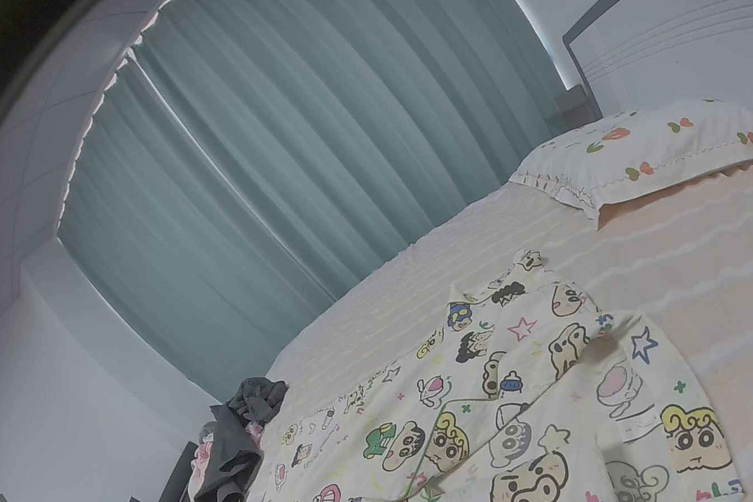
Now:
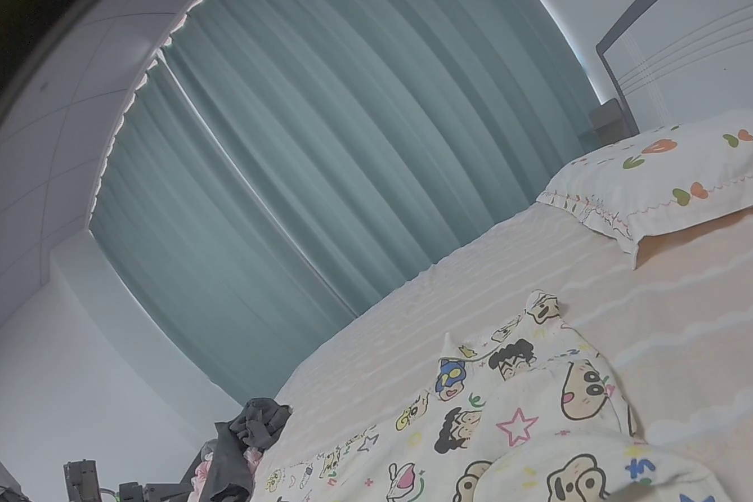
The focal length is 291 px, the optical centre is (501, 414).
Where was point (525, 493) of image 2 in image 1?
[535, 359]
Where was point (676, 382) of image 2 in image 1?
[627, 292]
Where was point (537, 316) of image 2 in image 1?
[525, 264]
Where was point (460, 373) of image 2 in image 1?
[467, 312]
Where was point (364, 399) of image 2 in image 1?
[373, 352]
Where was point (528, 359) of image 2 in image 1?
[521, 294]
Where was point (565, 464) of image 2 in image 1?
[560, 333]
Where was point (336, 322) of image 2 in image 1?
[315, 308]
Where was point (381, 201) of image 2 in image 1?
[357, 186]
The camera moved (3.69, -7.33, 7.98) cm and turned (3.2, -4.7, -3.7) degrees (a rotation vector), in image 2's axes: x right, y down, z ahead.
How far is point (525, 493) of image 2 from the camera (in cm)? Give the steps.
Same point in image 1: (535, 359)
Lens distortion: small
Corrected for the turn = (535, 359) rotated by (-3.2, 4.7, 3.7) degrees = (562, 378)
Disparity in y = 378 - 493 = -115 px
Pixels from centre = 378 - 414 = -36 px
Depth = (focal length * move down - pixels from centre * move ahead) / disparity = (291 * (-7.33) - (-36) * 7.98) / (-115) = (-2133.03 - (-287.28)) / (-115) = -1845.75 / (-115) = 16.1 cm
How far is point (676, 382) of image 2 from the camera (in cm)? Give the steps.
Same point in image 1: (627, 292)
Lens distortion: too large to triangulate
Depth by eye ~ 16.7 cm
